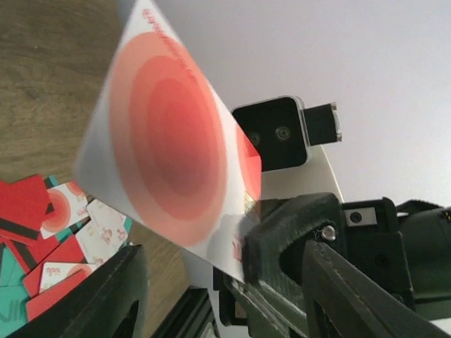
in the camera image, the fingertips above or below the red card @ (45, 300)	above
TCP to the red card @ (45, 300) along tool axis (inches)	7.4
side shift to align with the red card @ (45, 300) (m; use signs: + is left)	+0.200
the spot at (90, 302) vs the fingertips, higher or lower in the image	lower
